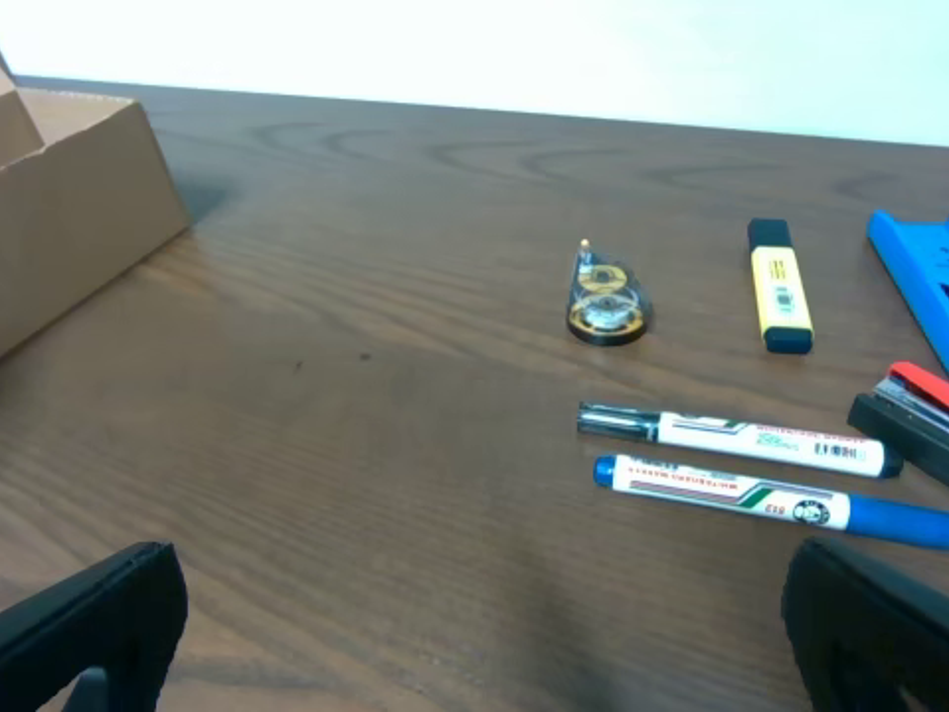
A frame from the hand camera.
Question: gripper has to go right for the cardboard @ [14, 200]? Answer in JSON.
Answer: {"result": false}

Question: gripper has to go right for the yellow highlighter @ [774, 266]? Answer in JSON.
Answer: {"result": true}

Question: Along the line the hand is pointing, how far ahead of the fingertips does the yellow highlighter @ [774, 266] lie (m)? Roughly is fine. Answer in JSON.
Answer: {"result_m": 0.29}

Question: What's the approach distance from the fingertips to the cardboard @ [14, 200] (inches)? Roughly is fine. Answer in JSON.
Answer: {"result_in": 12}

